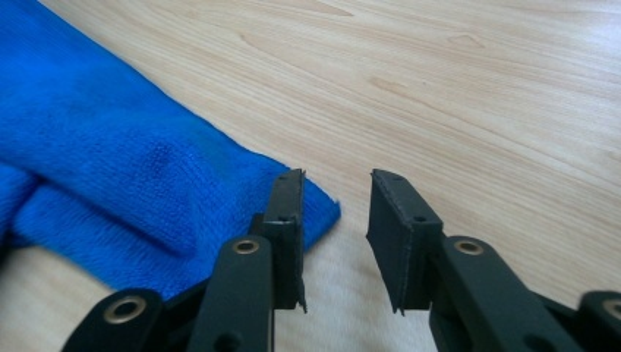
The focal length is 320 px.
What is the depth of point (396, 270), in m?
0.079
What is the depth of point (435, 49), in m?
0.191
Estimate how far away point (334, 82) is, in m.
0.178
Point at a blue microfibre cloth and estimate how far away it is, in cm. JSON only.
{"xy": [132, 187], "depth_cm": 11.6}
